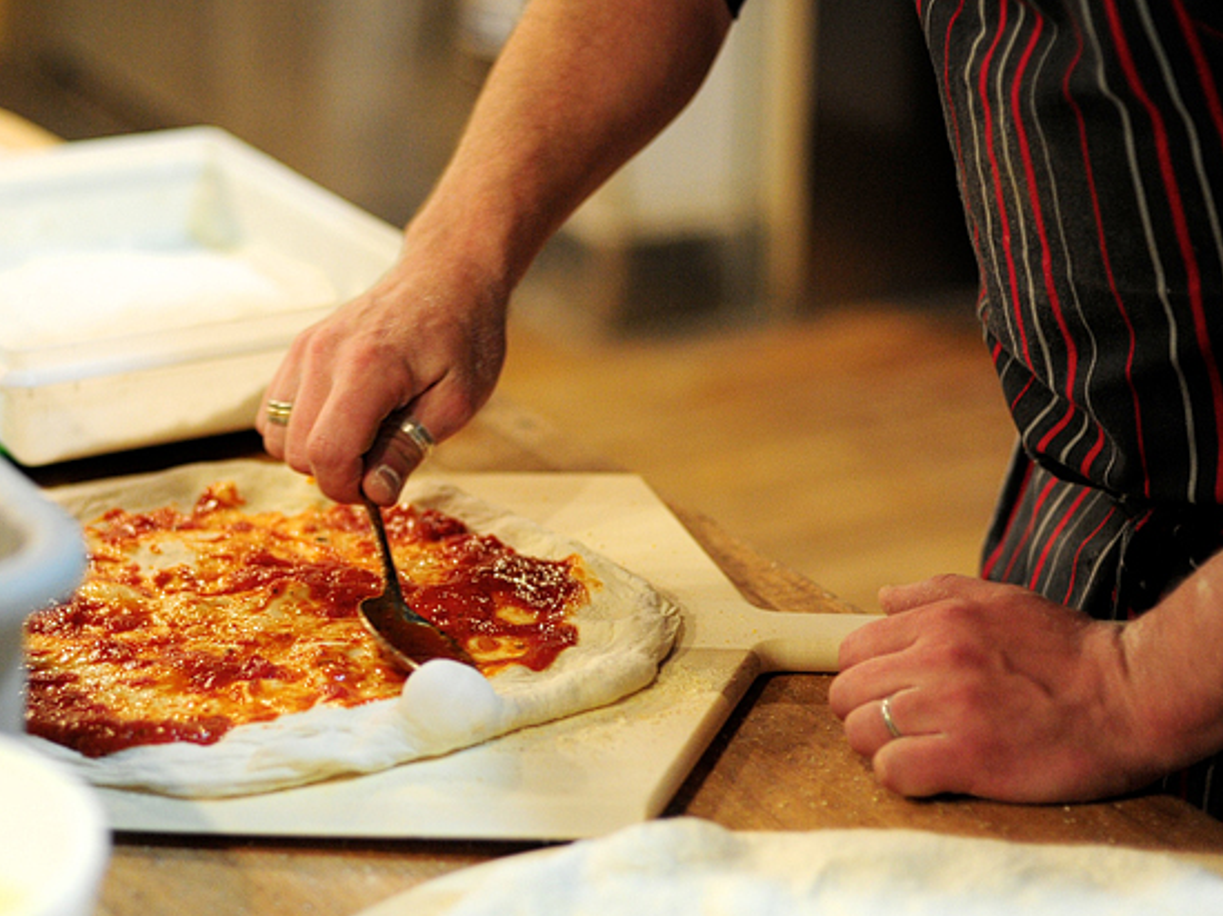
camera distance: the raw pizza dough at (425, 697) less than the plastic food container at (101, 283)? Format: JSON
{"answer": true}
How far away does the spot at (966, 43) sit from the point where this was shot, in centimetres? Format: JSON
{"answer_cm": 120.7}
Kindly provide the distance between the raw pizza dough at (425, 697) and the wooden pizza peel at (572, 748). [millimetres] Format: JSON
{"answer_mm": 64}
